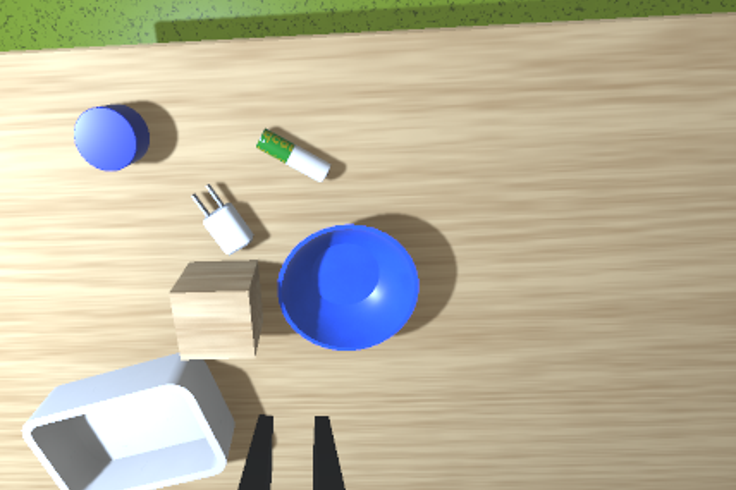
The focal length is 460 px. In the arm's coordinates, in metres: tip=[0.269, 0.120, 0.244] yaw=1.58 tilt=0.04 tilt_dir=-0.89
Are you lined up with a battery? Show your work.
Battery: at (293, 155)
Spot straight below the gripper: (310, 175)
Gap right in the image ≈ -0.012 m
Gap up in the image ≈ 0.015 m
Image right, in the arm's axes = (cos(yaw), sin(yaw)) = (cos(1.58), sin(1.58)) = (-0.009, 1.000)
Image up, in the arm's axes = (-sin(yaw), cos(yaw)) = (-1.000, -0.009)
Move = gap right * image right + gap up * image up = -0.012 * (-0.009, 1.000) + 0.015 * (-1.000, -0.009) = (-0.015, -0.012) m
Goal = tip + move = (0.269, 0.120) + (-0.015, -0.012) = (0.254, 0.108) m
Length of the move = sqrt((-0.015)^2 + (-0.012)^2) = 0.019 m
Lined up (within 0.02 m)? 0.019 < 0.02, so yes
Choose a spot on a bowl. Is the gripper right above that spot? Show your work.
Bowl: at (348, 287)
Spot straight below the gripper: (310, 175)
Gap right in the image ≈ 0.031 m
Gap up in the image ≈ -0.085 m
Image right, in the arm's axes = (cos(yaw), sin(yaw)) = (cos(1.58), sin(1.58)) = (-0.009, 1.000)
Image up, in the arm's axes = (-sin(yaw), cos(yaw)) = (-1.000, -0.009)
Move = gap right * image right + gap up * image up = 0.031 * (-0.009, 1.000) + (-0.085) * (-1.000, -0.009) = (0.085, 0.032) m
Goal = tip + move = (0.269, 0.120) + (0.085, 0.032) = (0.354, 0.152) m
Length of the move = sqrt(0.085^2 + 0.032^2) = 0.091 m
Lined up (within 0.02 m)? 0.091 >= 0.02, so no
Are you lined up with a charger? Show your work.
Charger: at (226, 224)
Spot straight below the gripper: (310, 175)
Gap right in the image ≈ -0.058 m
Gap up in the image ≈ -0.033 m
Image right, in the arm's axes = (cos(yaw), sin(yaw)) = (cos(1.58), sin(1.58)) = (-0.009, 1.000)
Image up, in the arm's axes = (-sin(yaw), cos(yaw)) = (-1.000, -0.009)
Move = gap right * image right + gap up * image up = -0.058 * (-0.009, 1.000) + (-0.033) * (-1.000, -0.009) = (0.034, -0.058) m
Goal = tip + move = (0.269, 0.120) + (0.034, -0.058) = (0.303, 0.062) m
Length of the move = sqrt(0.034^2 + (-0.058)^2) = 0.067 m
Lined up (within 0.02 m)? 0.067 >= 0.02, so no
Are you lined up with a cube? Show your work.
Cube: at (217, 310)
Spot straight below the gripper: (310, 175)
Gap right in the image ≈ -0.059 m
Gap up in the image ≈ -0.081 m
Image right, in the arm's axes = (cos(yaw), sin(yaw)) = (cos(1.58), sin(1.58)) = (-0.009, 1.000)
Image up, in the arm's axes = (-sin(yaw), cos(yaw)) = (-1.000, -0.009)
Move = gap right * image right + gap up * image up = -0.059 * (-0.009, 1.000) + (-0.081) * (-1.000, -0.009) = (0.082, -0.058) m
Goal = tip + move = (0.269, 0.120) + (0.082, -0.058) = (0.351, 0.062) m
Length of the move = sqrt(0.082^2 + (-0.058)^2) = 0.100 m
Lined up (within 0.02 m)? 0.100 >= 0.02, so no
